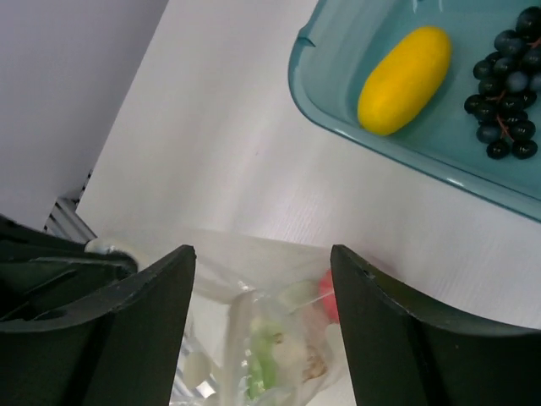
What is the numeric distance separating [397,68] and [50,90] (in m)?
0.61

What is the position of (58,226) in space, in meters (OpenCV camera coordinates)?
(-0.443, 0.043, 0.687)

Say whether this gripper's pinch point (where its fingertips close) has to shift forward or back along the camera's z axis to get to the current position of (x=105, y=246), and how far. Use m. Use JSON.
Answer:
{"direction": "forward", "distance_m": 0.076}

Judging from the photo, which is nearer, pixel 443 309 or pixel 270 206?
pixel 443 309

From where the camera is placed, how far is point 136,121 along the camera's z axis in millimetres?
607

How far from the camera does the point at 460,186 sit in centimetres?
24.8

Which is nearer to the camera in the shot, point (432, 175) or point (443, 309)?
point (443, 309)

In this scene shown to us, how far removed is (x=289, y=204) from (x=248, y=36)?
0.887 feet

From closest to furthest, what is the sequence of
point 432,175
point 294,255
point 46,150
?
1. point 432,175
2. point 294,255
3. point 46,150

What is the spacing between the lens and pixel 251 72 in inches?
18.94

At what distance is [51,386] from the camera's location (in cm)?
5.5

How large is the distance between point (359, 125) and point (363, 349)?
12.42 inches

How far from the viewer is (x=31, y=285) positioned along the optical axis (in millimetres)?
204

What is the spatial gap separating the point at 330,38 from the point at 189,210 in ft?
0.99

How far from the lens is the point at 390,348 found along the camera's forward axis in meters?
0.08

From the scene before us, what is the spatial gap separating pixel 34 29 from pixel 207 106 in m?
0.33

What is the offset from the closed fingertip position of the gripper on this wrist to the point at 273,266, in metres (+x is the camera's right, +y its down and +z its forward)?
(0.007, 0.054, 0.255)

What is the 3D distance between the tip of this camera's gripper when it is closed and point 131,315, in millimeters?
76

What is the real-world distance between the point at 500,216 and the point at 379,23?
0.25m

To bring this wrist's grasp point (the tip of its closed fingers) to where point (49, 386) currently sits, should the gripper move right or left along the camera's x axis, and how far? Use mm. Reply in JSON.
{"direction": "left", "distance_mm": 33}

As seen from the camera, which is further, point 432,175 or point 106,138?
point 106,138

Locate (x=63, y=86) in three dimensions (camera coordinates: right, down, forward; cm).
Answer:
(-39.1, -22.5, 61.9)

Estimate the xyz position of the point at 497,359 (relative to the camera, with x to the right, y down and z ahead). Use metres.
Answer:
(0.033, 0.022, 0.047)

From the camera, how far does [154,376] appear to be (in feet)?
0.32

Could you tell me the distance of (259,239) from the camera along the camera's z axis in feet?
1.40

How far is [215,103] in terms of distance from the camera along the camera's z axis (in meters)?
0.51

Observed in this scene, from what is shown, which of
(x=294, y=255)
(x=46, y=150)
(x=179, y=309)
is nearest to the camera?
(x=179, y=309)
